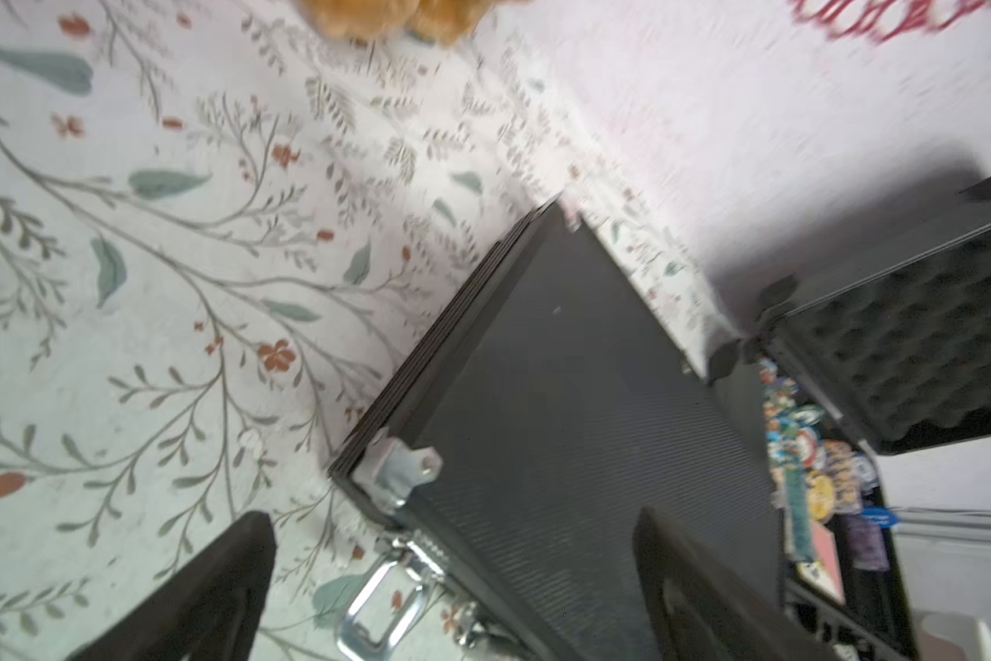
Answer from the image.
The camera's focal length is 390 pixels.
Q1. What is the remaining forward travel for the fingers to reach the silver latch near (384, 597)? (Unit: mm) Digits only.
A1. 42

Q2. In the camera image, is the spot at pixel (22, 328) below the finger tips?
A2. no

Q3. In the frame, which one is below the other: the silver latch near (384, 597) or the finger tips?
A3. the silver latch near (384, 597)

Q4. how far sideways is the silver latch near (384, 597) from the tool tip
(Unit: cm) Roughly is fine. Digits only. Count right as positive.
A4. -4

